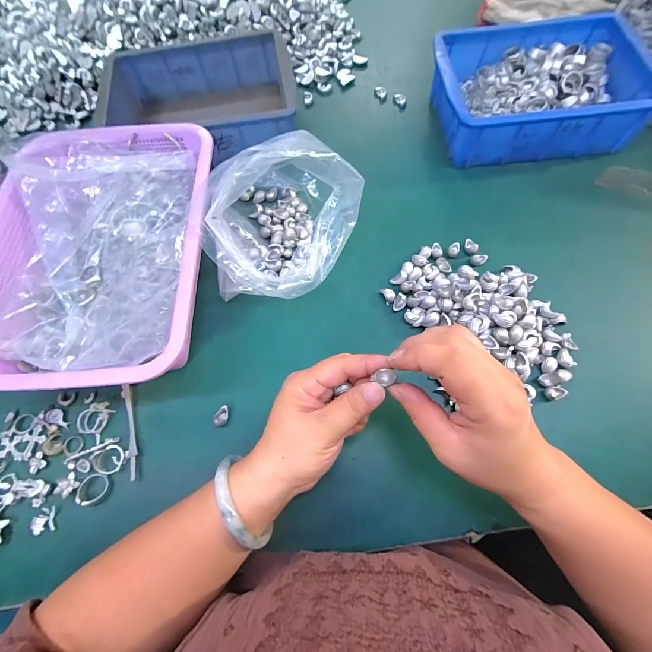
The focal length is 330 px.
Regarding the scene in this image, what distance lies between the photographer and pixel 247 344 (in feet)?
1.165

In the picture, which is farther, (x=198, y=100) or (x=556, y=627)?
(x=198, y=100)

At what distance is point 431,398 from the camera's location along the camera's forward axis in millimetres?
228

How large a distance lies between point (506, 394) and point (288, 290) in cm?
21.3

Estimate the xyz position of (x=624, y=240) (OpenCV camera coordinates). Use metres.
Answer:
(0.336, -0.096, 0.373)

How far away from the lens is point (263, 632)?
18.0 cm

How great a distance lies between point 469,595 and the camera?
205 mm

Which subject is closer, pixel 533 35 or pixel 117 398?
pixel 117 398

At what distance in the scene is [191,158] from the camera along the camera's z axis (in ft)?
1.268

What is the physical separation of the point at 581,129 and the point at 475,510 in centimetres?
44.4

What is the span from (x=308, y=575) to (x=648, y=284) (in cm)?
43.4

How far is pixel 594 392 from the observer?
322mm

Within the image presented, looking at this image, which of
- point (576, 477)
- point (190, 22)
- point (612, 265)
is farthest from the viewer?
point (190, 22)

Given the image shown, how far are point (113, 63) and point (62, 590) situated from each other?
0.594 metres

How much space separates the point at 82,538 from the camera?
30.0cm

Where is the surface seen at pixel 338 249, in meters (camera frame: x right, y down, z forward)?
(0.012, -0.078, 0.341)

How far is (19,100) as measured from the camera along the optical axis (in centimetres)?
50.9

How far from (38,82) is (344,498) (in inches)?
28.74

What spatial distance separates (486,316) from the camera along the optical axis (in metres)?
0.322

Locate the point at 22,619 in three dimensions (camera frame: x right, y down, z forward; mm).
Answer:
(-199, 192, 217)

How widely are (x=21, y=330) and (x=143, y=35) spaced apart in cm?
47.5

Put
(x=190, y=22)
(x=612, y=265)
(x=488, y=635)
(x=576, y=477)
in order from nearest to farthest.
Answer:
(x=488, y=635) → (x=576, y=477) → (x=612, y=265) → (x=190, y=22)

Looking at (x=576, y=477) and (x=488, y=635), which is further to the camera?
(x=576, y=477)
